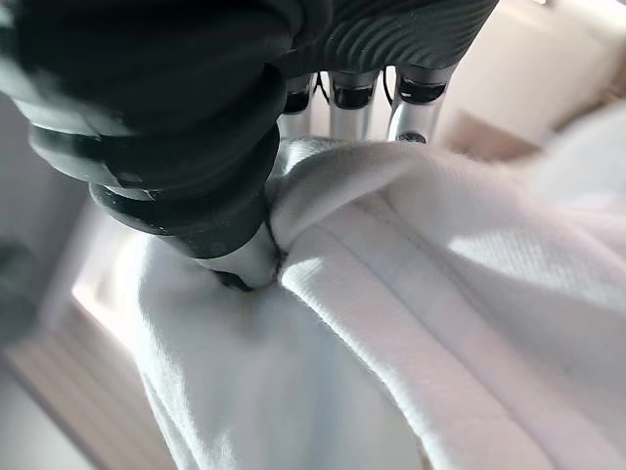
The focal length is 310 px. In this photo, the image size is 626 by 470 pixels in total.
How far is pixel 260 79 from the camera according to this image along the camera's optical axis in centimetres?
6.0

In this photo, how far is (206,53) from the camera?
47 mm

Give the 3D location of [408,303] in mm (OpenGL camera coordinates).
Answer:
(25, -12, -72)

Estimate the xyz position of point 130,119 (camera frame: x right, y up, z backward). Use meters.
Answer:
(-0.026, 0.020, -0.048)

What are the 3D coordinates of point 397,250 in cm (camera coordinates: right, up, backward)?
(2.3, 0.0, -7.3)

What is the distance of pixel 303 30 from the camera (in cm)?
6.3

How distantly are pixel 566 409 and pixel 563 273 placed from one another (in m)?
0.03

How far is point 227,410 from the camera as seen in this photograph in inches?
2.99

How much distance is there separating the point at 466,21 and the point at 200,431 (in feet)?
0.42

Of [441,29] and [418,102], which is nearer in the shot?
[441,29]

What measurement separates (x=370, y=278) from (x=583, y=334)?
0.05m

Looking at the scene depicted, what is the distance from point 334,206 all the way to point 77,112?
51 mm

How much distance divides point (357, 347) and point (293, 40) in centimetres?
6.6

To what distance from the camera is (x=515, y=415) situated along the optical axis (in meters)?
0.07

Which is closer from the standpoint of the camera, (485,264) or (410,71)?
(485,264)

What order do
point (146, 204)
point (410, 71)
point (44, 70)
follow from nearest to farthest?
point (44, 70) → point (146, 204) → point (410, 71)

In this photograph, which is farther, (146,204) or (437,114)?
(437,114)

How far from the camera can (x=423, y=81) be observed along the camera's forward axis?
0.12 m

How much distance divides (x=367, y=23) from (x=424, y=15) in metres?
0.01

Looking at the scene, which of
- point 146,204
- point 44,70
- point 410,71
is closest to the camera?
point 44,70

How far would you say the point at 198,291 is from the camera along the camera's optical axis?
0.279ft

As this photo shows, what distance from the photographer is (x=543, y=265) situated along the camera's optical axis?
0.07m

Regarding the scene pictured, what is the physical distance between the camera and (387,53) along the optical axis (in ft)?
0.31
